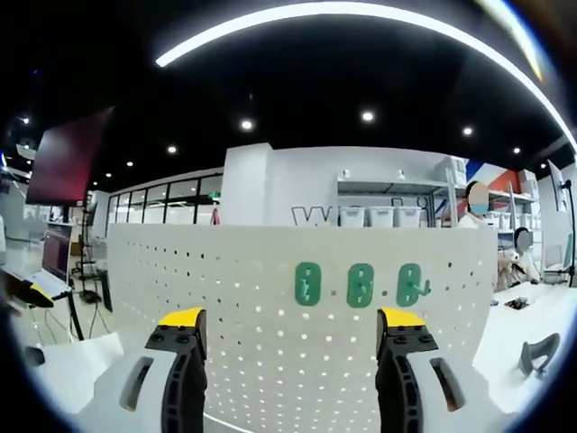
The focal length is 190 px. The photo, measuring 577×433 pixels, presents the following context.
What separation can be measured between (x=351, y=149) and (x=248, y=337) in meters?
2.932

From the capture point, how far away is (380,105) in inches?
81.97

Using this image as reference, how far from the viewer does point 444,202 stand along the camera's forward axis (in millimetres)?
2200

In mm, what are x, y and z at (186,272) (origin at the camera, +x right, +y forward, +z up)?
(-138, 217, -65)

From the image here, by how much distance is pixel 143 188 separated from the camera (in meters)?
4.345

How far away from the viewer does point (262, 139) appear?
3021mm

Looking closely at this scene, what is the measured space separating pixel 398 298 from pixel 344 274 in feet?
0.207

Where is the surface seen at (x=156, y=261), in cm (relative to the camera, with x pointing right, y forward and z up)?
(-20.6, 23.4, -5.8)

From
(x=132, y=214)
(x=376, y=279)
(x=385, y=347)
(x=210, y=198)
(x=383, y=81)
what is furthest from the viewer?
(x=132, y=214)

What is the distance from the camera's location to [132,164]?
3.528 metres

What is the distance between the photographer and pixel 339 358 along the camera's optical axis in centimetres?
16.3

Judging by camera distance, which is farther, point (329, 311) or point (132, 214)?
point (132, 214)

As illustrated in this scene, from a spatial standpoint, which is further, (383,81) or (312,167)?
(312,167)

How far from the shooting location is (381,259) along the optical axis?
166mm

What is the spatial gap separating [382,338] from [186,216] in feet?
14.246

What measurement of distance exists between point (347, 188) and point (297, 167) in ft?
2.932

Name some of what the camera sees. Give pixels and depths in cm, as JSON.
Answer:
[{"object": "big white pegboard", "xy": [270, 306], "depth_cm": 18.7}]

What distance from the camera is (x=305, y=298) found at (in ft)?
0.589
